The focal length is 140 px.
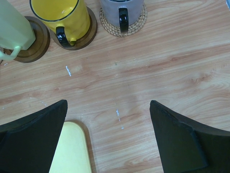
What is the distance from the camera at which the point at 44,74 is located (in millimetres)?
317

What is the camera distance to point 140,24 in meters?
0.31

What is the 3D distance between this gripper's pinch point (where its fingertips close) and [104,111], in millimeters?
151

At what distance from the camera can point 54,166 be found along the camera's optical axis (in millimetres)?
286

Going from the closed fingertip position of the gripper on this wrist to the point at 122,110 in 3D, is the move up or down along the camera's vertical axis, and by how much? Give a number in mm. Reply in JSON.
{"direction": "down", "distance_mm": 32}

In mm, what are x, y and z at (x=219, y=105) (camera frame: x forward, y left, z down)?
(277, -212, 39)

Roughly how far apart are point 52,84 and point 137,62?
0.19 m

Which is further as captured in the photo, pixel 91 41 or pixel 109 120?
pixel 91 41

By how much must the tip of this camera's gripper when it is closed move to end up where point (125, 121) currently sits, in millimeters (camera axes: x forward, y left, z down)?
(139, -31, 55)

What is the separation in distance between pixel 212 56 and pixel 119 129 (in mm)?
248

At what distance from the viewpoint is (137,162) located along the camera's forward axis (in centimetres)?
27.6

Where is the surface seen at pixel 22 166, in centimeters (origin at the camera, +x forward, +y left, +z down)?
(7.9, 5.2, 4.6)

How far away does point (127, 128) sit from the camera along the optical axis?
0.940 feet

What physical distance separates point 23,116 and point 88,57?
0.20 meters

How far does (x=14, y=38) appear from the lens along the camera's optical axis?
0.847ft

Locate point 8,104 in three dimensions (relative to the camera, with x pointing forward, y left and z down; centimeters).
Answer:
(31.5, 24.0, 4.3)

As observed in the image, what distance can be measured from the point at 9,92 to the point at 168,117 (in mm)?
355

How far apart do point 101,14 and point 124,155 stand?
31.1 cm

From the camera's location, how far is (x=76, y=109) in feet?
0.99

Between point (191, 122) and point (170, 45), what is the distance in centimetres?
25.0

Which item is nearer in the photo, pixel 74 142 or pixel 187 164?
pixel 187 164

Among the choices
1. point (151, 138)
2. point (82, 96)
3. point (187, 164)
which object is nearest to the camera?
point (187, 164)

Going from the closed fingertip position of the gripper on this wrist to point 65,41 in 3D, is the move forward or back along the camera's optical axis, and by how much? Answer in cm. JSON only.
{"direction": "forward", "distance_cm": 8.9}

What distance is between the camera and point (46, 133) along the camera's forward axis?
10.5cm

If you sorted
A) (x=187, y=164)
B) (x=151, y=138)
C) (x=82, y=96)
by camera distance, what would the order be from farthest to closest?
(x=82, y=96), (x=151, y=138), (x=187, y=164)

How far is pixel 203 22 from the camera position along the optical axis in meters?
0.30
